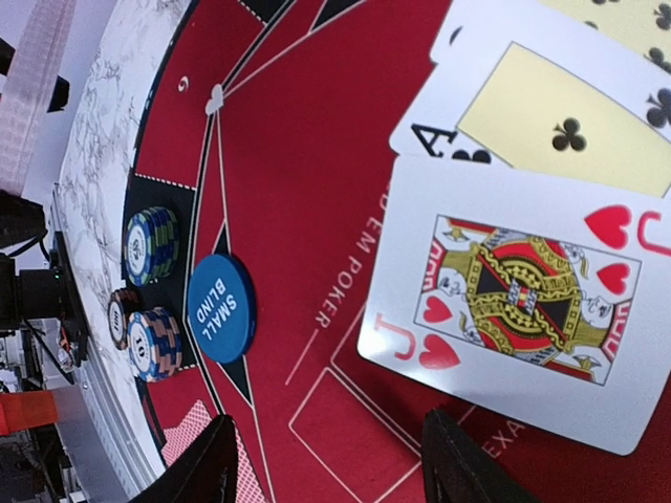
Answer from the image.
How far off is the surface at (536, 37) from whoever took this picture in centimetres? Format: JSON
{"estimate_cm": 7.6}
Looking at this photo, would you say the surface at (102, 377) is nearer to the camera than the surface at (332, 333)? Format: JSON
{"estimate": false}
Which is closest to the camera between the surface at (429, 457) and the surface at (225, 116)? Format: JSON
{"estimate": "surface at (429, 457)"}
Quick one: depth of the surface at (475, 203) in centimetres? Format: JSON
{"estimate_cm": 9.0}
